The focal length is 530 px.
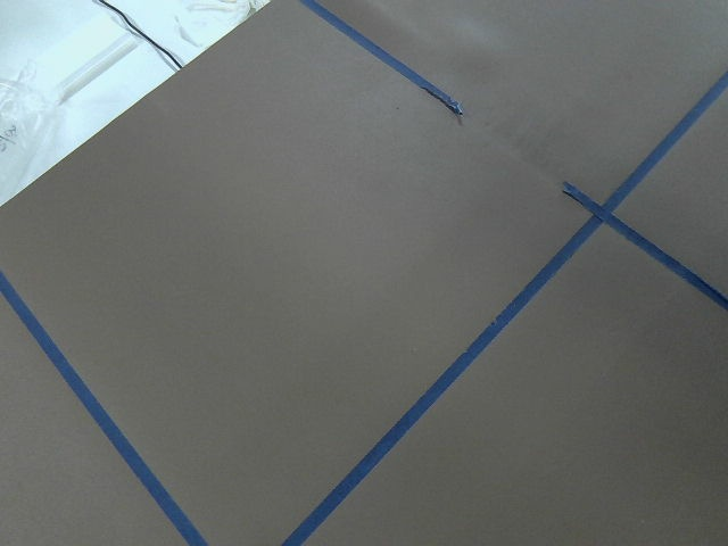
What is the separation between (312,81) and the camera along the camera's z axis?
1.674 feet

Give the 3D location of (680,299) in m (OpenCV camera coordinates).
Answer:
(0.246, 0.018, 0.410)

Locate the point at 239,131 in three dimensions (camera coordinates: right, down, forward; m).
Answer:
(-0.117, -0.135, 0.494)

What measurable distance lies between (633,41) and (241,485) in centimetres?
52.3

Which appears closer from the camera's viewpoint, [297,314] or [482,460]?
[482,460]

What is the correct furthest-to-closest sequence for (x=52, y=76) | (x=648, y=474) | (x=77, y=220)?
1. (x=52, y=76)
2. (x=77, y=220)
3. (x=648, y=474)

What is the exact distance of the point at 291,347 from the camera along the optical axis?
417 millimetres

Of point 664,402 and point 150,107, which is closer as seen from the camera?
point 664,402

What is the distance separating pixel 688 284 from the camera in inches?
16.31

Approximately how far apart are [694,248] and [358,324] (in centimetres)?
27.7

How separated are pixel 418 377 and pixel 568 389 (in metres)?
0.11

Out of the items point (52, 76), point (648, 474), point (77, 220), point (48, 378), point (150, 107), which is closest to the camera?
point (648, 474)

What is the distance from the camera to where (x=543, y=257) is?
430 millimetres

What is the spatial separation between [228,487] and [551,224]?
1.069 feet

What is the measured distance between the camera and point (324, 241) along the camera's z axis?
449 millimetres

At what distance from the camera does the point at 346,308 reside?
42.6 cm

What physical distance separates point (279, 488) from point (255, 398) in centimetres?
6.8

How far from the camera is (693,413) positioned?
1.245ft

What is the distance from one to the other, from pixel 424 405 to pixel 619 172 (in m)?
0.26

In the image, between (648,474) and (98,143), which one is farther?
(98,143)

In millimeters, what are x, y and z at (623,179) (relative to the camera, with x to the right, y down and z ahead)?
(221, -83, 451)

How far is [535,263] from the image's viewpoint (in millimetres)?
429

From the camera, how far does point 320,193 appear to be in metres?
0.47
